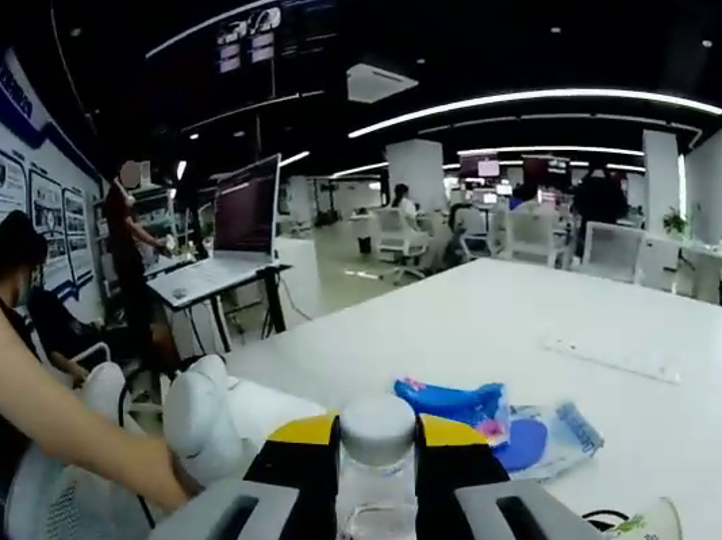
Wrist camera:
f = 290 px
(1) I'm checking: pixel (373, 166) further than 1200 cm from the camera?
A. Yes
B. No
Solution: B.
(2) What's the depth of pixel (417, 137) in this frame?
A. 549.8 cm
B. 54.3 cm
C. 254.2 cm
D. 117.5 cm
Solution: A.
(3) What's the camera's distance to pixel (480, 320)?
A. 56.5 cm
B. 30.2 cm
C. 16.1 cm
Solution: A.
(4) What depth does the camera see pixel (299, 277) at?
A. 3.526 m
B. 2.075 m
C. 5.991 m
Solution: B.
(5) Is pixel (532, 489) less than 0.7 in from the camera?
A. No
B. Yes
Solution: A.
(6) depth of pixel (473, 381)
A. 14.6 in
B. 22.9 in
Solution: A.
